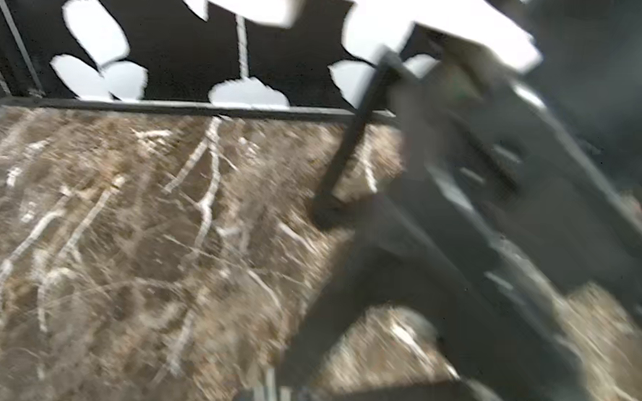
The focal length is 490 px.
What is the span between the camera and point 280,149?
50.9 centimetres

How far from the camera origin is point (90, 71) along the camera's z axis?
25.08 inches

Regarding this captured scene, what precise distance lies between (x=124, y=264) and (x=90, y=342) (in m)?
0.068

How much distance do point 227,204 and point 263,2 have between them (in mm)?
355

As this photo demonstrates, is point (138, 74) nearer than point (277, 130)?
No

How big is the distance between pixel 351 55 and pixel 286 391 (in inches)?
20.30

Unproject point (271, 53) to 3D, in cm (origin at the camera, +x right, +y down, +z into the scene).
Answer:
(-6.3, -17.3, 58.4)

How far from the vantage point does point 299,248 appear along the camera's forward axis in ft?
1.403

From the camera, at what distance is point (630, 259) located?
10.3cm

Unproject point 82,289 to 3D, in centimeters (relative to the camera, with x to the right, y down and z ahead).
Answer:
(-20.3, 6.9, 40.4)

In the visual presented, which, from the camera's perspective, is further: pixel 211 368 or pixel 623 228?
pixel 211 368

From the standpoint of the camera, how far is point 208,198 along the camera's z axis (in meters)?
0.467

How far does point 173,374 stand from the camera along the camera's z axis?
357mm

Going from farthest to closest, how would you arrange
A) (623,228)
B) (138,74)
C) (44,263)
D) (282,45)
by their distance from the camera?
(138,74) → (282,45) → (44,263) → (623,228)

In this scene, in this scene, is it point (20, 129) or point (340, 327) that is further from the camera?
point (20, 129)

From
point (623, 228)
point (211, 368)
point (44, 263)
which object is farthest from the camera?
point (44, 263)

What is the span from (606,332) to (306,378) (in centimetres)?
33.3

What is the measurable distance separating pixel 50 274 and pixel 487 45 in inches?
16.43

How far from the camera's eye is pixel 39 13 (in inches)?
22.82

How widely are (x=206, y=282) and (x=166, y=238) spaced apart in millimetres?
63

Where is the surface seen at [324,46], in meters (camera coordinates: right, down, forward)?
(0.003, -0.174, 0.569)

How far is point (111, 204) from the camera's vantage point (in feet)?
1.533

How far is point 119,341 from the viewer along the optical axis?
37.4cm
